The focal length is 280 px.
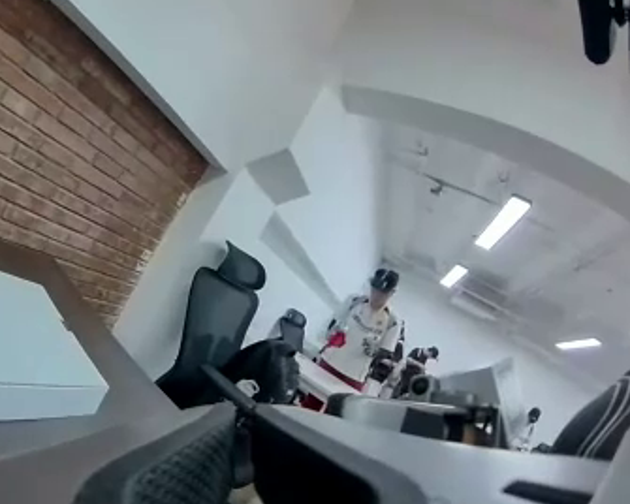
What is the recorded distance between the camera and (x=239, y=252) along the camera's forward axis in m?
1.314

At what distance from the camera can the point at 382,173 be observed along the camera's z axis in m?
3.729

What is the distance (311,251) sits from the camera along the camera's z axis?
2.486m

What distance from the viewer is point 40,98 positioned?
54.3cm

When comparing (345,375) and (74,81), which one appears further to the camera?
(345,375)

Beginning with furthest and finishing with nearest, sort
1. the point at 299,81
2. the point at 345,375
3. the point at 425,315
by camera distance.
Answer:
1. the point at 425,315
2. the point at 345,375
3. the point at 299,81

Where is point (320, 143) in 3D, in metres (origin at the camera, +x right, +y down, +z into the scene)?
(0.042, -0.573, 1.480)

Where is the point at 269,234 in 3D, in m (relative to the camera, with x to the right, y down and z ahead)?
(-0.345, -0.141, 2.182)

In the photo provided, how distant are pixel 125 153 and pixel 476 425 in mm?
1199

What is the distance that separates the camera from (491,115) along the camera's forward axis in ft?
3.905

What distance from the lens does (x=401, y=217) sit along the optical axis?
4.661 m

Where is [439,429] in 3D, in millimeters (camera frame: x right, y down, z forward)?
(93, 123, 181)

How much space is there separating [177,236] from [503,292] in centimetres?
582.7

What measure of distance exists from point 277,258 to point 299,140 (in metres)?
1.366

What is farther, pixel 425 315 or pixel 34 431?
pixel 425 315

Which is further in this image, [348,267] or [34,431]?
[348,267]

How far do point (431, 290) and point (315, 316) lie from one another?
3.120 m

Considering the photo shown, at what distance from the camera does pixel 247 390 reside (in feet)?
3.196

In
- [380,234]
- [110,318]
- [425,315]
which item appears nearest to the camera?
[110,318]

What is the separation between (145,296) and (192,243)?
340 mm

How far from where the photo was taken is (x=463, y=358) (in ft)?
18.203

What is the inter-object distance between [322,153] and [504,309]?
5.501 m

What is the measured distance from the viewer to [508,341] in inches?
216.17
